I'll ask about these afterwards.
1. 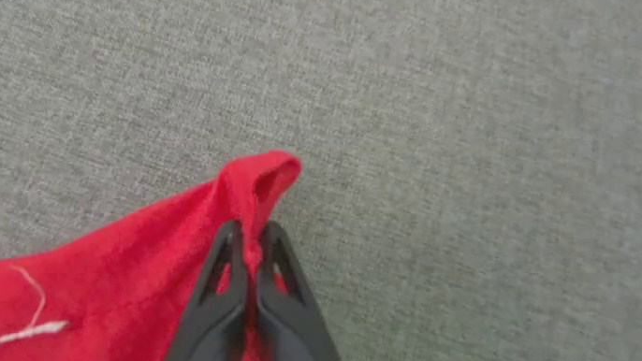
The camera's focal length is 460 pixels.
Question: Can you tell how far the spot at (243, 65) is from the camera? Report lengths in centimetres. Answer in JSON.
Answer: {"value_cm": 13.9}

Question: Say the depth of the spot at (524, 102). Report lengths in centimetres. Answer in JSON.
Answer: {"value_cm": 16.0}

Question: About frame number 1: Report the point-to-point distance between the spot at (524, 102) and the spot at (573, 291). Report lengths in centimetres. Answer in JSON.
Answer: {"value_cm": 6.0}

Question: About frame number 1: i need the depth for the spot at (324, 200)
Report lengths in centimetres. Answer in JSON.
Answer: {"value_cm": 13.4}

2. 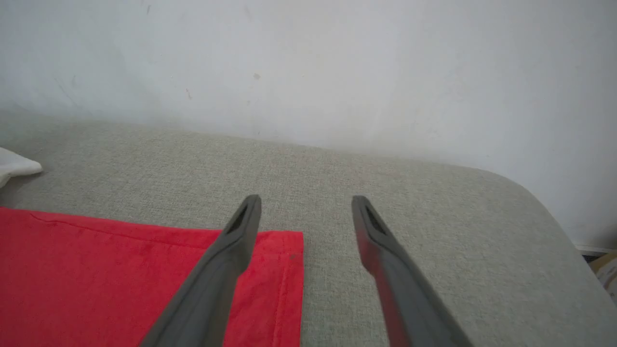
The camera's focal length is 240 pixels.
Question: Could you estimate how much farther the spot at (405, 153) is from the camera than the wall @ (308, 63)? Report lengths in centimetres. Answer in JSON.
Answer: {"value_cm": 9.8}

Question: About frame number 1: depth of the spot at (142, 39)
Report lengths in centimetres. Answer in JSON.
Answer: {"value_cm": 13.4}

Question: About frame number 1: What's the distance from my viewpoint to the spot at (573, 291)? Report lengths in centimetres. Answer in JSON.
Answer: {"value_cm": 14.6}

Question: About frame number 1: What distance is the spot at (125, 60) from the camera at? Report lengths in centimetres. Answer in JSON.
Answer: {"value_cm": 13.0}

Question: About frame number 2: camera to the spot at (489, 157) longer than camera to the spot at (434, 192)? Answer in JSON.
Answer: {"value": true}

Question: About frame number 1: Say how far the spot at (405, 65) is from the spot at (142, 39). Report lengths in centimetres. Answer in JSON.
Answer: {"value_cm": 8.3}

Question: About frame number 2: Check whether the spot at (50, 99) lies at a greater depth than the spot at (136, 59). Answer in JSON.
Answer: {"value": true}

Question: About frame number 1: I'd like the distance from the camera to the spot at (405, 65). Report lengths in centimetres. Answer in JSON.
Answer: {"value_cm": 15.3}

